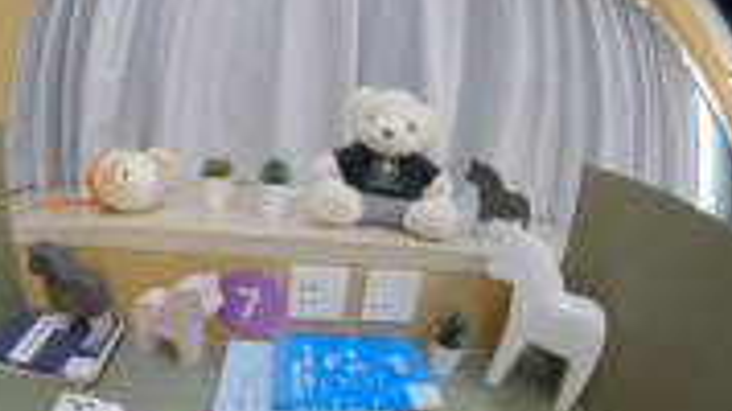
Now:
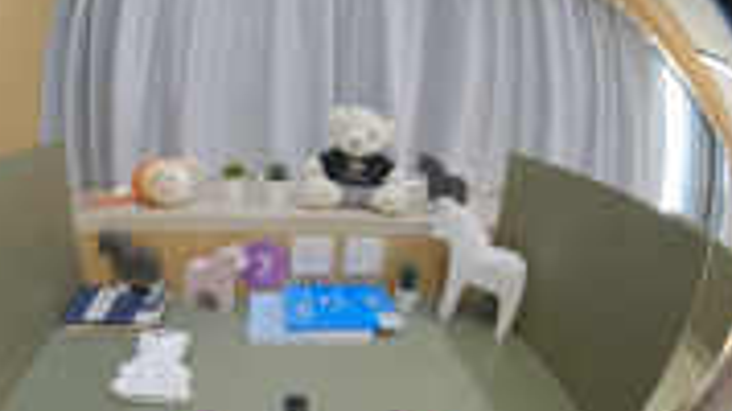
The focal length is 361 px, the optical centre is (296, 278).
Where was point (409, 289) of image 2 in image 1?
[450, 347]
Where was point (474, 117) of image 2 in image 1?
[521, 125]
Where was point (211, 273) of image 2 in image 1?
[169, 312]
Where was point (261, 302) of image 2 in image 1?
[240, 357]
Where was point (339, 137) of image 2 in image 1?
[364, 127]
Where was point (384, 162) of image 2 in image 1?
[425, 166]
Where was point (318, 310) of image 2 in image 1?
[322, 377]
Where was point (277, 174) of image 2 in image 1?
[275, 175]
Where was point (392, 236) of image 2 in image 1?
[433, 271]
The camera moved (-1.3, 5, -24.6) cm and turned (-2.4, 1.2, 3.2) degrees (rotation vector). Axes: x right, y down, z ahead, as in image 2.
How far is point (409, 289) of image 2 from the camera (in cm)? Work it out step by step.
Match in image 1: (450, 347)
Lens distortion: too large to triangulate
Depth by eye ≈ 79.7 cm
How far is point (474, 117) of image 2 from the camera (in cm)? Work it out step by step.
Match in image 1: (521, 125)
Lens distortion: too large to triangulate
Depth by eye ≈ 109.7 cm
